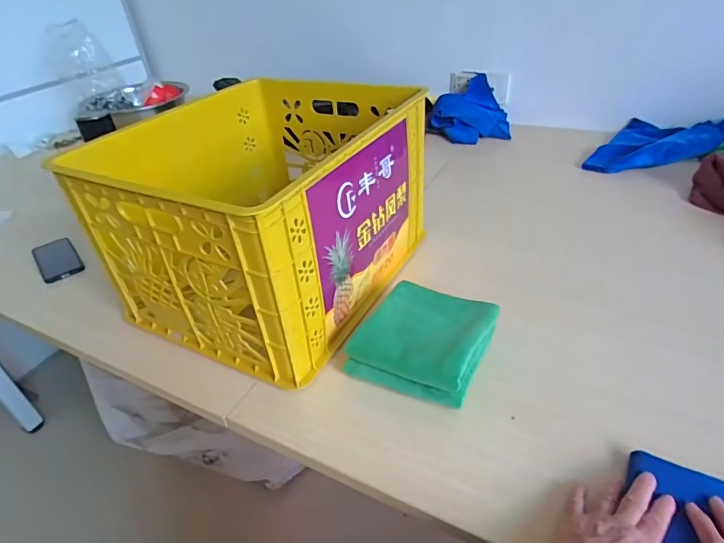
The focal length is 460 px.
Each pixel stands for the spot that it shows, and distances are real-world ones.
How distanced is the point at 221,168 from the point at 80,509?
5.676 ft

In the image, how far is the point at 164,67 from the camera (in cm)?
247.2

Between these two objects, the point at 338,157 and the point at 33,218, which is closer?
the point at 338,157

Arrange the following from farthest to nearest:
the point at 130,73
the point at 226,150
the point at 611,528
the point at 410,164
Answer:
the point at 130,73
the point at 226,150
the point at 410,164
the point at 611,528

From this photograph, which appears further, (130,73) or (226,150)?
(130,73)

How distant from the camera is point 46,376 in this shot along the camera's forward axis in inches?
73.44

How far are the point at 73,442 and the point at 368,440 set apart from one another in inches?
73.56

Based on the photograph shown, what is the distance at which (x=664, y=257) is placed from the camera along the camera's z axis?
929mm

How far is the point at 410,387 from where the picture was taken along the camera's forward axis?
605mm

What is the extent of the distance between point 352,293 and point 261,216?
265 millimetres

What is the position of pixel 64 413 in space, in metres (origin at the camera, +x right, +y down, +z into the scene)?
(-1.236, 0.590, 1.901)

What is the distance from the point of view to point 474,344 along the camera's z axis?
0.614 m

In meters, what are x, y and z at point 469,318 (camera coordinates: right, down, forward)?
(0.156, 0.068, 0.662)

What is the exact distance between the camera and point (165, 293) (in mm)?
678

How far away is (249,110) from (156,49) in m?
1.862

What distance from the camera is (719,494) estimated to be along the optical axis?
46.3 cm

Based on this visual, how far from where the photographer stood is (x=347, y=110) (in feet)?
3.026

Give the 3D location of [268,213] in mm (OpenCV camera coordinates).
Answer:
(-100, -62, 490)

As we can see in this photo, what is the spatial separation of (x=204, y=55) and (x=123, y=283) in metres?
2.184

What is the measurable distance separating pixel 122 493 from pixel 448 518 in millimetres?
1940

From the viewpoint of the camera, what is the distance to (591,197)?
1.153m

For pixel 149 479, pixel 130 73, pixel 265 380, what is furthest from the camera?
pixel 130 73

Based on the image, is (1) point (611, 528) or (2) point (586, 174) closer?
(1) point (611, 528)
